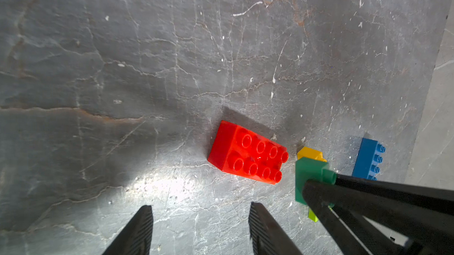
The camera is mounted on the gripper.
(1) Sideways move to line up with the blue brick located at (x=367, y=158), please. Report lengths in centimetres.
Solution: Right 26.1 cm
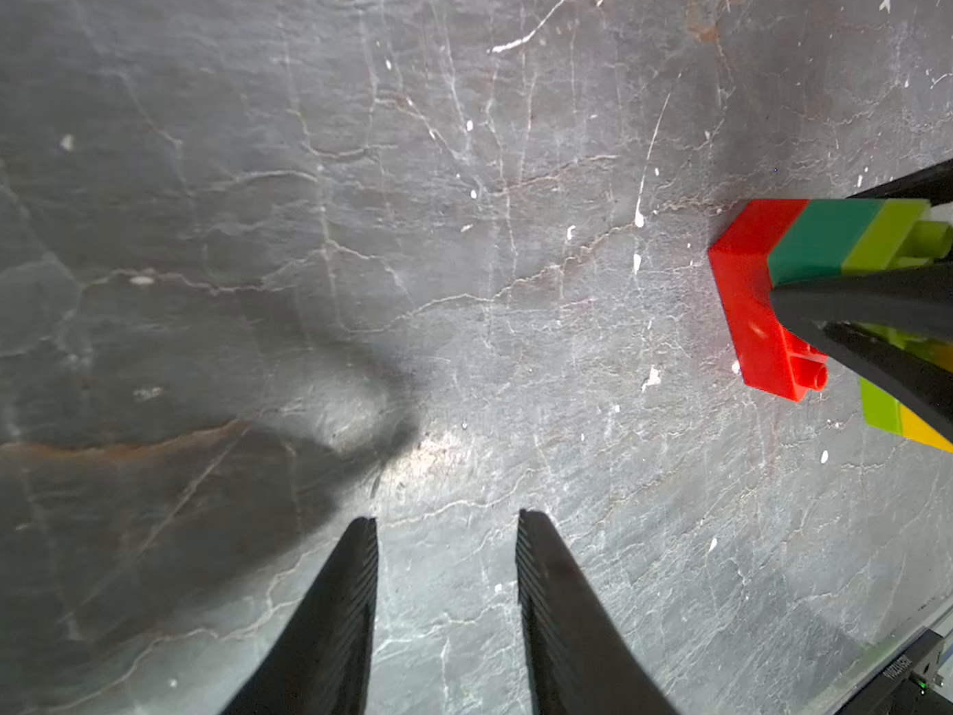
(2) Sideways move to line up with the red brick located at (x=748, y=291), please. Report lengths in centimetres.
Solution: Right 10.4 cm
